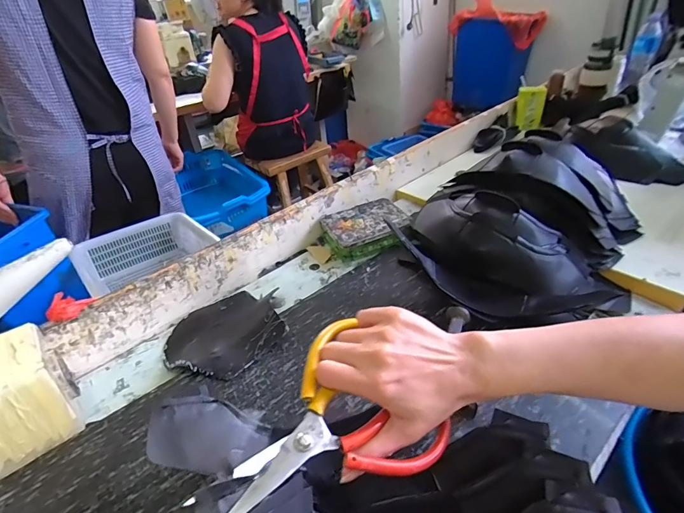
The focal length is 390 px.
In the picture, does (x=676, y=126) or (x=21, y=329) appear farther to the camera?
(x=676, y=126)

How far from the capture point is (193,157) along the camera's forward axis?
2065mm

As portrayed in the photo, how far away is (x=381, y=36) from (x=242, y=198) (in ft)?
5.33

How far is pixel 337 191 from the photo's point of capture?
30.46 inches

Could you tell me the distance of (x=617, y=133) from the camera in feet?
3.38

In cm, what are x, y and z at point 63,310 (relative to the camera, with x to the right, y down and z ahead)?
(-36.9, 7.2, 51.6)

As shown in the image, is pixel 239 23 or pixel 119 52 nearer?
pixel 119 52

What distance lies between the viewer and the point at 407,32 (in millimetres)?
2543

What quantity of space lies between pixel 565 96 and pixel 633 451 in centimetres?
136.1

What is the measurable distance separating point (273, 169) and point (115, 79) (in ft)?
2.86

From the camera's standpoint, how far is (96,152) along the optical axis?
3.486 feet

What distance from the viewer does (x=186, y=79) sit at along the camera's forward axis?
6.607 ft

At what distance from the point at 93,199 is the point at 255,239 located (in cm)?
73.3

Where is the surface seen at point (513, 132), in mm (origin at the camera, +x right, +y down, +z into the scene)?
(485, -350, 1095)

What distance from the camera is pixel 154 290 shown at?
0.58 meters

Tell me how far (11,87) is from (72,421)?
91.9cm

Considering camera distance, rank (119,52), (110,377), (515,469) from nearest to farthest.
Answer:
(515,469) < (110,377) < (119,52)

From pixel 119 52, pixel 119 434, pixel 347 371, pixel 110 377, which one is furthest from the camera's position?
pixel 119 52

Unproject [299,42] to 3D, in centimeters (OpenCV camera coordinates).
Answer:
(-19.1, -96.9, 175.5)

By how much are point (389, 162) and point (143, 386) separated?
24.96 inches

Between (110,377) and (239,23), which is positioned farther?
(239,23)

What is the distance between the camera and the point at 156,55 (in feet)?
3.82

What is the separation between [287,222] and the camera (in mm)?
708
